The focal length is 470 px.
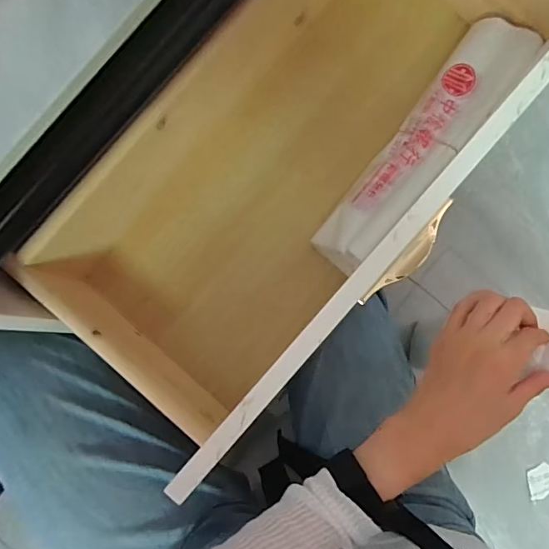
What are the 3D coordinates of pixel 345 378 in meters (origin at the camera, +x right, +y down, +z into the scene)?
(0.084, 0.124, 0.537)

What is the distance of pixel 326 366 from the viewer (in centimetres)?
56.0

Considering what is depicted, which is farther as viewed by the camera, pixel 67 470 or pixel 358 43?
pixel 358 43

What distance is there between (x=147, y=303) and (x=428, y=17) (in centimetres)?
44.2

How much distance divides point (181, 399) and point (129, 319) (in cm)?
13.2

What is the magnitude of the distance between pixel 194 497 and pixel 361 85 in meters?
0.476

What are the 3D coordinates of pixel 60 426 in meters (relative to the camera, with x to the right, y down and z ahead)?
(-0.211, 0.154, 0.482)

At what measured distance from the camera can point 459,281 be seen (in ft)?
2.455

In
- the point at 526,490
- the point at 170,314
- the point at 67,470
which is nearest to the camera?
the point at 67,470

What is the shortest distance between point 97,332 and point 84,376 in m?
0.122

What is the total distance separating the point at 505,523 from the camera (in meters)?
0.675

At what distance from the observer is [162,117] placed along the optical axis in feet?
1.518

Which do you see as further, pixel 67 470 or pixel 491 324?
pixel 67 470

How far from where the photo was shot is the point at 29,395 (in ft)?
1.611

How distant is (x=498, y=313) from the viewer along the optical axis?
34.0 cm

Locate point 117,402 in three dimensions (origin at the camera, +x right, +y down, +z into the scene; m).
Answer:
(-0.167, 0.141, 0.517)

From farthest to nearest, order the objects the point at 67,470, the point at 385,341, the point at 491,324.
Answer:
the point at 385,341 → the point at 67,470 → the point at 491,324

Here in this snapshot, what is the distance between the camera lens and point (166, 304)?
52.9 cm

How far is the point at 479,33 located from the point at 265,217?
28.5cm

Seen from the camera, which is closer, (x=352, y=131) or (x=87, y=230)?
(x=87, y=230)

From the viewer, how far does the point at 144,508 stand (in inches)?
17.74

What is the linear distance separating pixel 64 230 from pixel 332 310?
268 millimetres

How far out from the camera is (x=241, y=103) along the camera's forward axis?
0.521 meters
